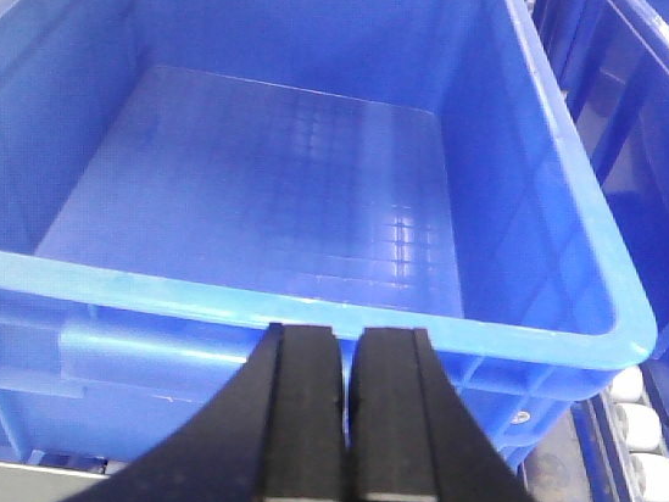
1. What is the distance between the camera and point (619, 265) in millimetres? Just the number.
255
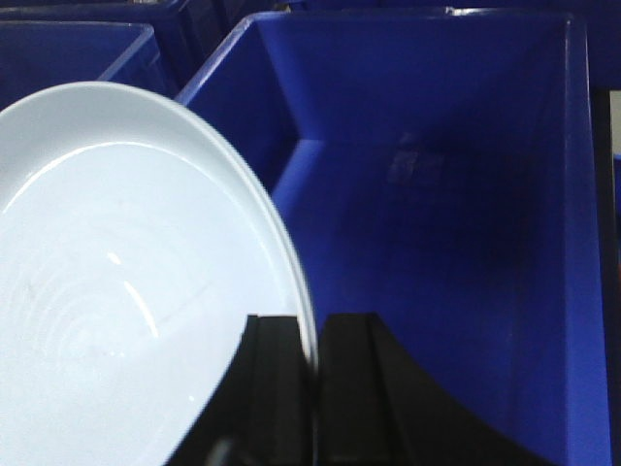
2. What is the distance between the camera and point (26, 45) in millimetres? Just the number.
668
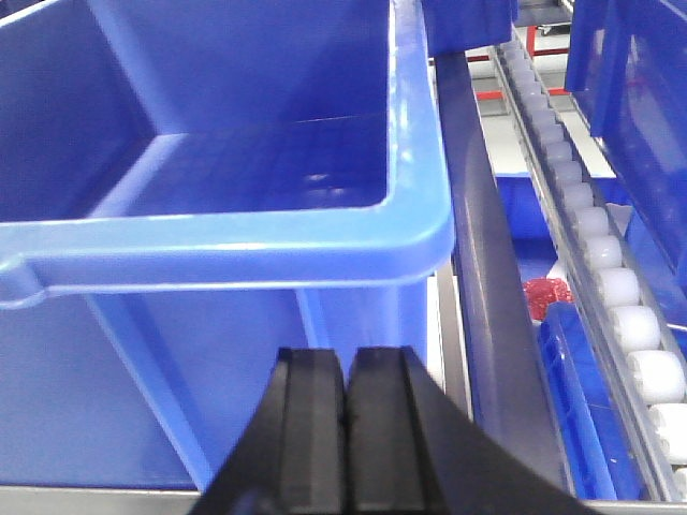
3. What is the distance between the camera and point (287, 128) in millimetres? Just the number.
605
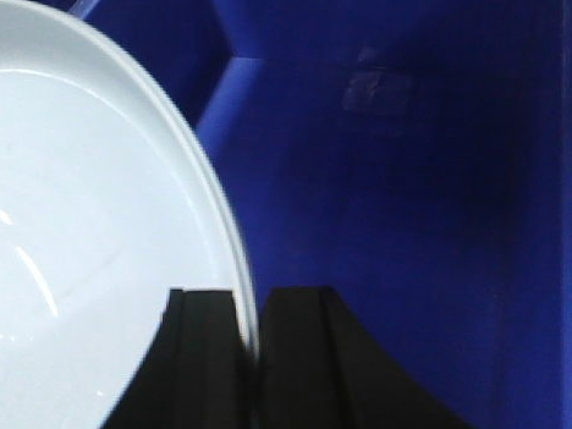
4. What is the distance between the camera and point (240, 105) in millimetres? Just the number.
609
